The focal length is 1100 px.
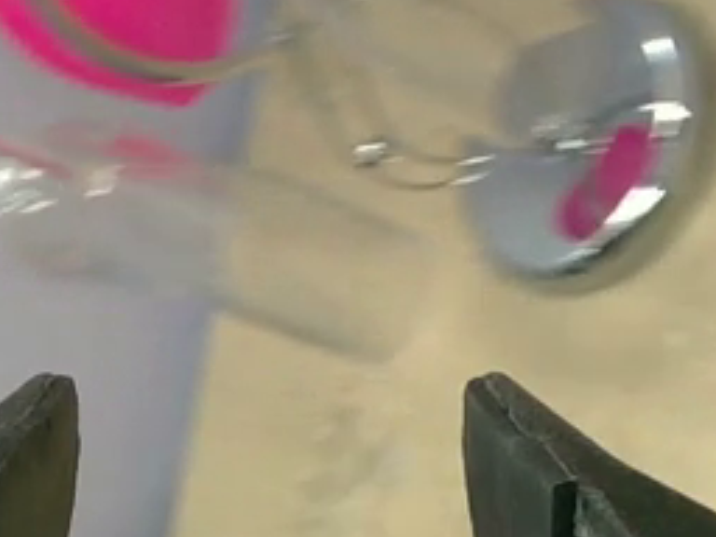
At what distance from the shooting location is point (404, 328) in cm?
63.0

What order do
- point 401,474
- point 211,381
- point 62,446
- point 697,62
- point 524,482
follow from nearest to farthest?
point 524,482
point 62,446
point 697,62
point 401,474
point 211,381

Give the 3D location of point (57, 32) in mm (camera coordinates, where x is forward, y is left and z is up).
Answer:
(453, 126, 99)

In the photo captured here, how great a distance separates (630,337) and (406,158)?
0.210m

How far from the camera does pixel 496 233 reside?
1.839 feet

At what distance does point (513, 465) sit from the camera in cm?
12.1

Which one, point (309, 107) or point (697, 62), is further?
point (309, 107)

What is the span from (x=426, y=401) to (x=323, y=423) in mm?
94

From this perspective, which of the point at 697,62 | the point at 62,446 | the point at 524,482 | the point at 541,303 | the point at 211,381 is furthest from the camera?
the point at 211,381

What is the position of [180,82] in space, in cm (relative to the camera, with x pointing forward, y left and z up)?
(49.7, 8.1, 8.4)

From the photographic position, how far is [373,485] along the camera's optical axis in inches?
24.42

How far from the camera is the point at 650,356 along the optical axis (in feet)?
1.608

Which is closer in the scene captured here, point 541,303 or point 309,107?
point 541,303

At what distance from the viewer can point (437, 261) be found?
620 millimetres

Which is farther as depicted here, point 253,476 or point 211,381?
point 211,381

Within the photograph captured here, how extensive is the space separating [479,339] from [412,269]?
0.075 meters

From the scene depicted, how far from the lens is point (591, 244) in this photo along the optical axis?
510 millimetres

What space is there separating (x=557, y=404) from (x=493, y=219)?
0.100m

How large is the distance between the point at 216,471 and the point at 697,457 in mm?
386

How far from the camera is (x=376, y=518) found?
2.005ft

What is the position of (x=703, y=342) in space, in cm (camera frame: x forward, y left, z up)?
(47.1, -14.4, -3.1)

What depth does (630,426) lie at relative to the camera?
1.608 ft

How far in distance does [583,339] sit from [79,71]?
0.857 ft
